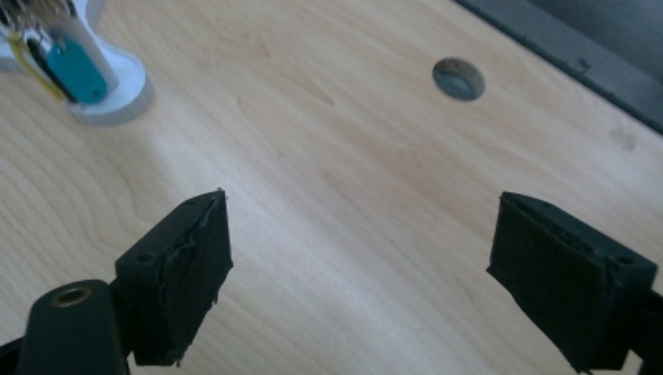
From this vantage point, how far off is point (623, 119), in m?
About 0.309m from the camera.

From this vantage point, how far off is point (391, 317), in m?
About 0.217m from the camera.

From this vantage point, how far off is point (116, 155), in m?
About 0.232m from the camera.

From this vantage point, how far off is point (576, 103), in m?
About 0.310m from the camera.

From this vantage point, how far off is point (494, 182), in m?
About 0.266m from the camera.

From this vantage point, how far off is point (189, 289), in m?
About 0.073m from the camera.

